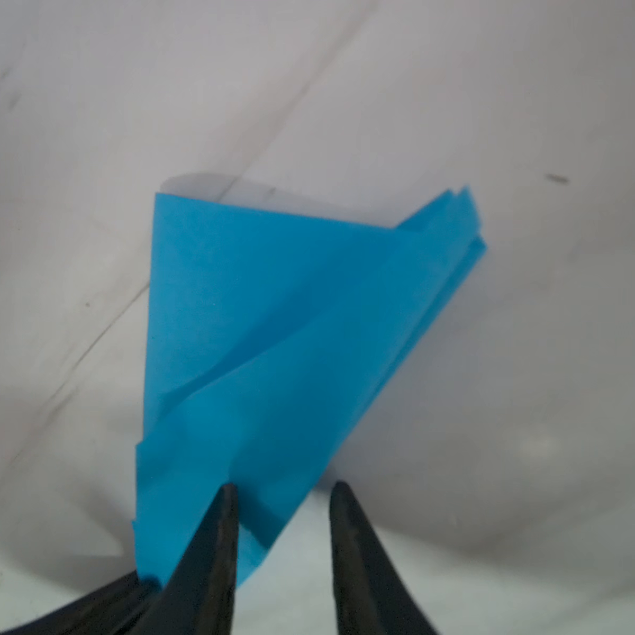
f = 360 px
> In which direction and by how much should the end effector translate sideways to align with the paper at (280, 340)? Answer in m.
0.001 meters right or so.
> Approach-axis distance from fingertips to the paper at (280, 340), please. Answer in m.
The paper at (280, 340) is 0.016 meters ahead.
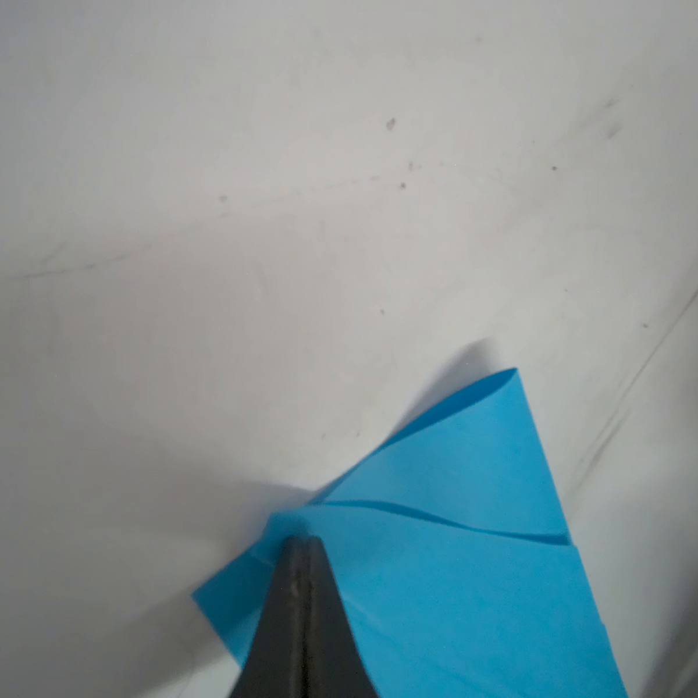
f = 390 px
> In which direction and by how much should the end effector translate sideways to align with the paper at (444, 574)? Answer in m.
0.041 meters right or so.
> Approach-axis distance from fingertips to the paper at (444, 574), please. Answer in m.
The paper at (444, 574) is 0.009 meters ahead.
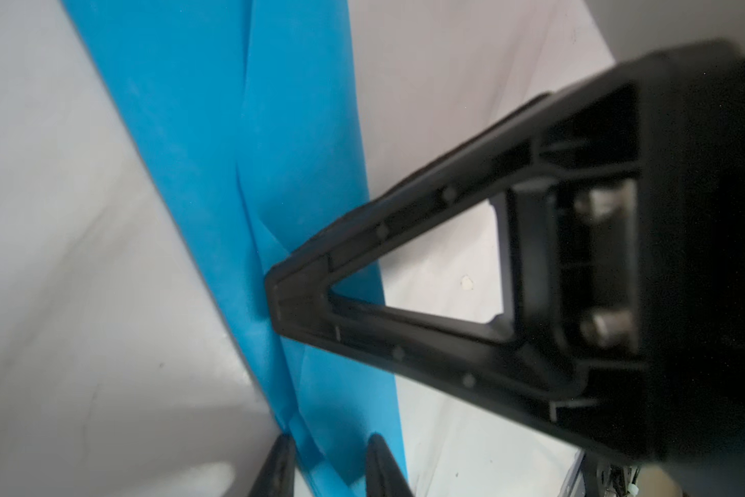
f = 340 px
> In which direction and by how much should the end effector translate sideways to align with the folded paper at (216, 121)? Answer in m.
0.027 meters left or so.
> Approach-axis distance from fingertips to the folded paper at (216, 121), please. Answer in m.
The folded paper at (216, 121) is 0.028 meters ahead.
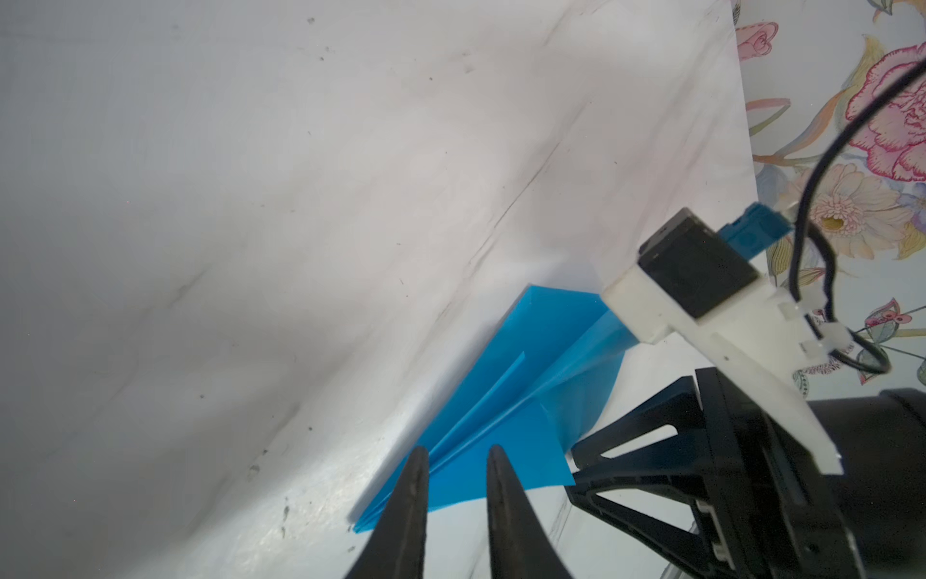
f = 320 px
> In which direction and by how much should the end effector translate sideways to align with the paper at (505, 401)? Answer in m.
0.026 meters right or so.
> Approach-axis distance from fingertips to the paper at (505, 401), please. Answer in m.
The paper at (505, 401) is 0.063 meters ahead.
